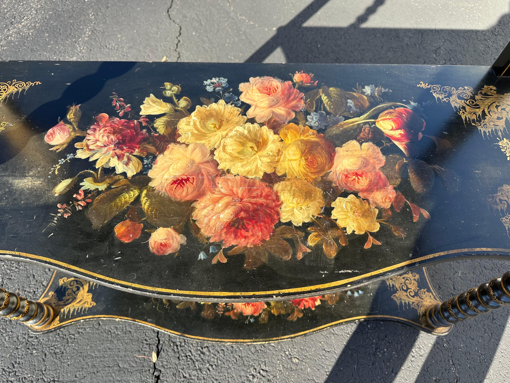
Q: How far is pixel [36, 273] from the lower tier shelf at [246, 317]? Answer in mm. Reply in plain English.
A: 394 millimeters
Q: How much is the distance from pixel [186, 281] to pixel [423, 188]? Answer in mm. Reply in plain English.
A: Approximately 303 millimeters.
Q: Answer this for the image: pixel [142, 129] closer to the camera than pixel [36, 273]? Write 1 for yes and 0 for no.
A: 1
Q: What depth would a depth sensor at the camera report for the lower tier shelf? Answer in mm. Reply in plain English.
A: Approximately 614 millimeters.
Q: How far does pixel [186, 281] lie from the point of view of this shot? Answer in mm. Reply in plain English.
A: I'd say 428 millimeters.
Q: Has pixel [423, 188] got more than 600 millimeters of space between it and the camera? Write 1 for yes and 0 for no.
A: 0
